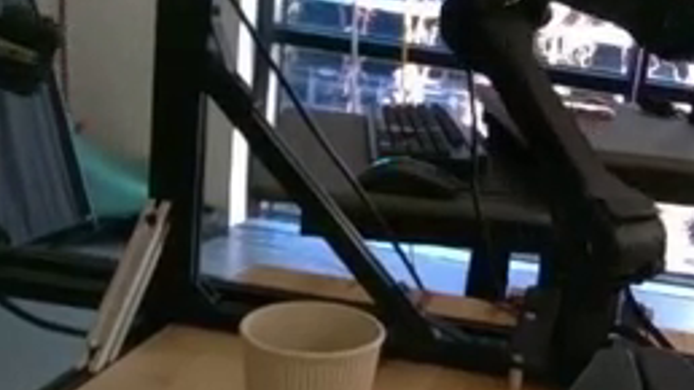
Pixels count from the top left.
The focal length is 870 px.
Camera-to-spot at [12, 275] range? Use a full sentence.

The scene depth at the spot at [12, 275] is 86 centimeters.

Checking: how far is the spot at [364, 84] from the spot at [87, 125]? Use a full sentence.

The distance from the spot at [364, 84] to the spot at [87, 125] is 108 centimeters.

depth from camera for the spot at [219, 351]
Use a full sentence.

Relative to the camera, the spot at [219, 351] sits at a depth of 75 centimeters.

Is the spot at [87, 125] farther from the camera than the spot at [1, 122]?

yep

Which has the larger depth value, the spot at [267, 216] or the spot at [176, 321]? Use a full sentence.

Between the spot at [267, 216] and the spot at [176, 321], the one lying at greater depth is the spot at [267, 216].

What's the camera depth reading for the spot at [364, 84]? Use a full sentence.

The spot at [364, 84] is at a depth of 372 centimeters.

